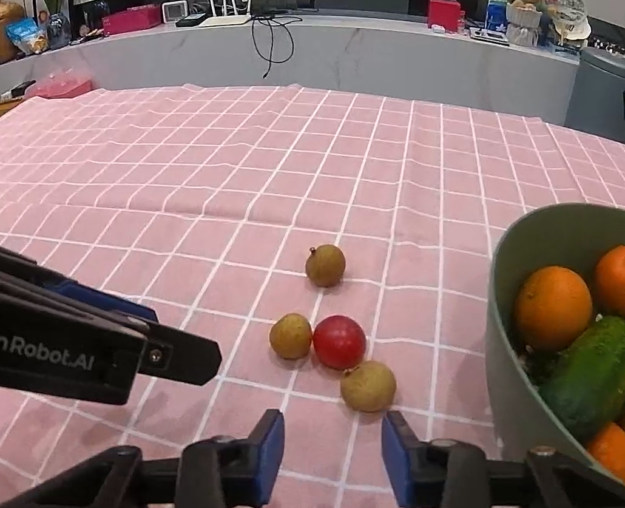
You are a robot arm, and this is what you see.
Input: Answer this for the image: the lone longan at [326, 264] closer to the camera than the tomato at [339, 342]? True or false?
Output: False
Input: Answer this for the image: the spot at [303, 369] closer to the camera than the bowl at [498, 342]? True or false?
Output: False
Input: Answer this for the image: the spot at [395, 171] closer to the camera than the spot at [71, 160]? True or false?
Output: True
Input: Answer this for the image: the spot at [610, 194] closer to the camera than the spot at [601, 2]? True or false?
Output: True
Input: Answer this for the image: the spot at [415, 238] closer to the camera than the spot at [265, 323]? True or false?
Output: False
